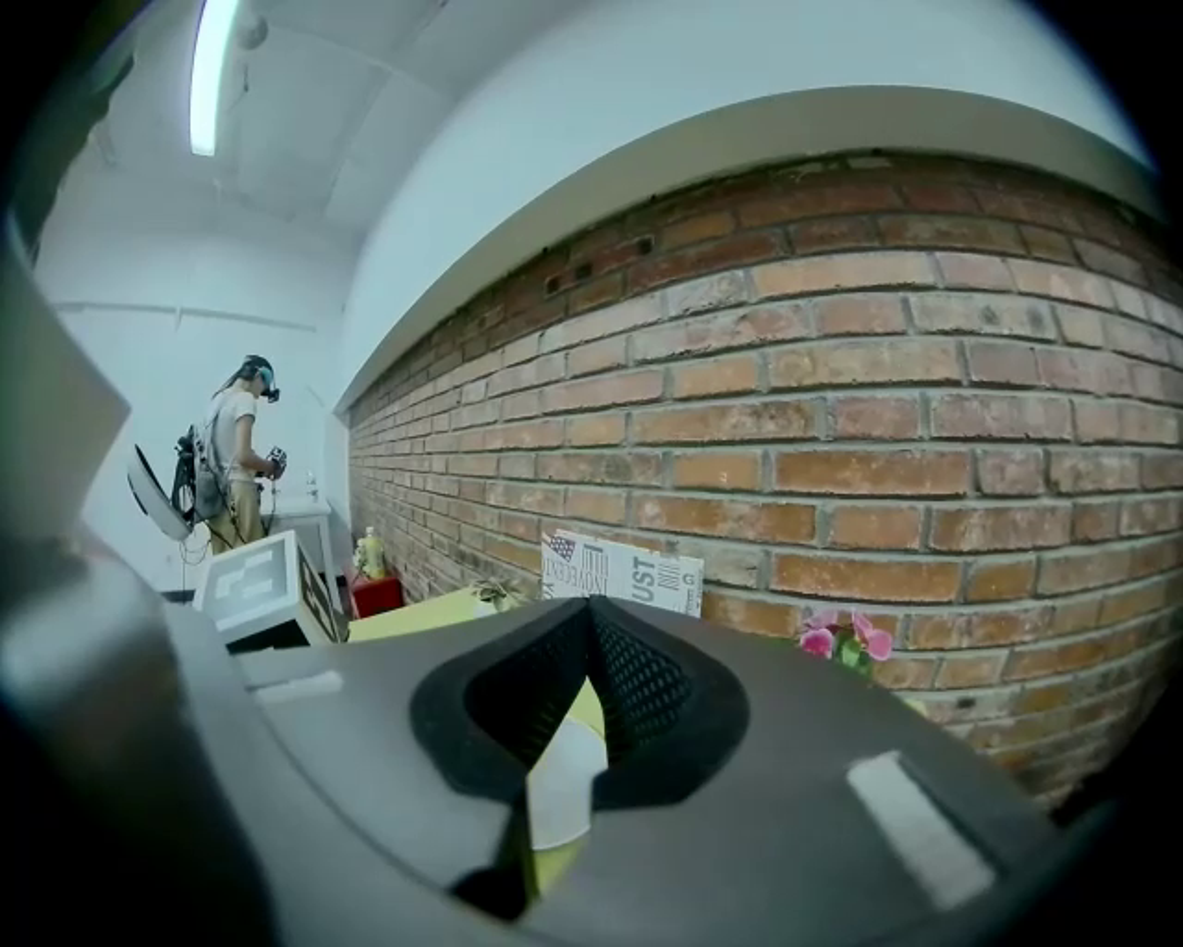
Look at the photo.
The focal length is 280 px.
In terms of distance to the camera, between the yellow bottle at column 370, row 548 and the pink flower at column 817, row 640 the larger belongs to the yellow bottle.
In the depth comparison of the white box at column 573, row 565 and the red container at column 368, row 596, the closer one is the white box.
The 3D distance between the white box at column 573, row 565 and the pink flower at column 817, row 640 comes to 30.7 centimeters.
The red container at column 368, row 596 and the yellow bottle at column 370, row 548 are 20.2 centimeters apart.
